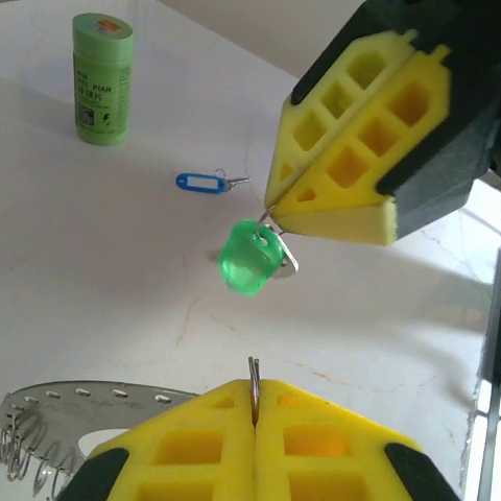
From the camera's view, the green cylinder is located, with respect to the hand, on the left.
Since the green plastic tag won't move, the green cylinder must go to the right in the image to meet it.
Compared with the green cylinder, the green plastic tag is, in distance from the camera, closer.
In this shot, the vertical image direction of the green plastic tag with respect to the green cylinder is down.
